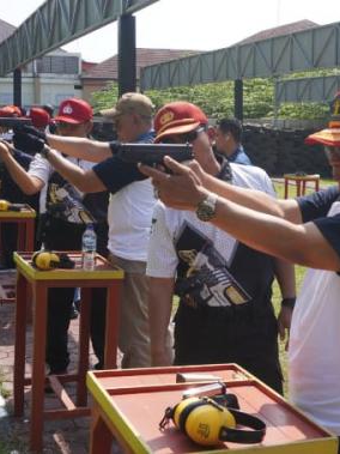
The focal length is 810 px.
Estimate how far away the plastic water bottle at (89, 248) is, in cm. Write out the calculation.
Opposite edges: (90, 225), (87, 270)
Real size ≈ 27.6 cm
Size in the image = √((90 - 87)² + (270 - 225)²) = 45 px
Depth = focal length × real size / size in the image = 810 × 27.6 / 45 = 496.8 cm
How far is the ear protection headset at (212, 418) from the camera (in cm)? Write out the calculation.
Opposite edges: (170, 406), (256, 443)
Real size ≈ 24.1 cm
Size in the image = √((256 - 170)² + (443 - 406)²) = 94 px
Depth = focal length × real size / size in the image = 810 × 24.1 / 94 = 207.7 cm
